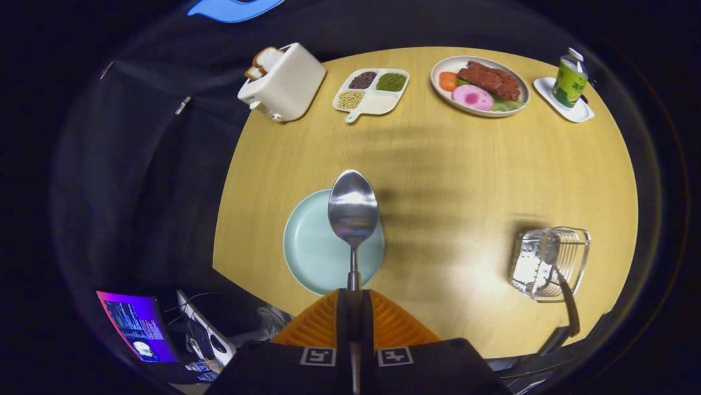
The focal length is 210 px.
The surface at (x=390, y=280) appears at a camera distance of 0.308 metres.
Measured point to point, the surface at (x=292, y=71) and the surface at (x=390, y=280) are 0.566 metres apart.
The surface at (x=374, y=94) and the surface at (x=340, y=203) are 0.376 metres apart.
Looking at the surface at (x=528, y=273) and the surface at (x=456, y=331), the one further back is the surface at (x=456, y=331).
